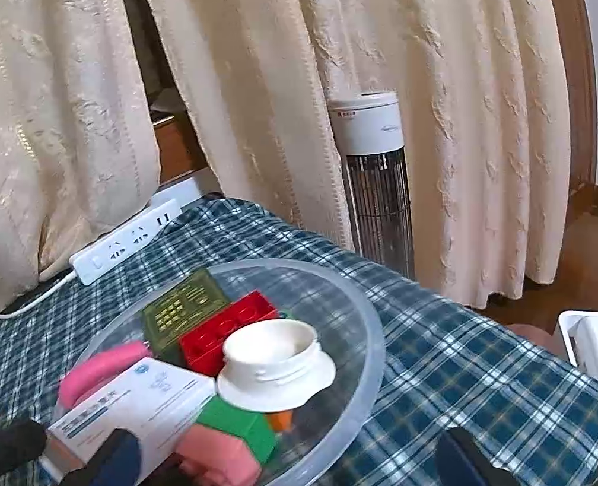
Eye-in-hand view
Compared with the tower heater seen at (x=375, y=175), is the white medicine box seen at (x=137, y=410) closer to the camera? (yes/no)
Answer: Yes
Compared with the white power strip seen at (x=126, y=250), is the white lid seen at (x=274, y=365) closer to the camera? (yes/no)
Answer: Yes
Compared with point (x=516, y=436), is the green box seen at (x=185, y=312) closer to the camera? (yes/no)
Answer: No
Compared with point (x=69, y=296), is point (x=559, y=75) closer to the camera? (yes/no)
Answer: No
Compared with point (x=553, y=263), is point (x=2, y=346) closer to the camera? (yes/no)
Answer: Yes
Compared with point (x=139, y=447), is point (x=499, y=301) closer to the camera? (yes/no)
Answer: No
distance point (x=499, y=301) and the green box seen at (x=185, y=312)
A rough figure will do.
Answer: 130 cm
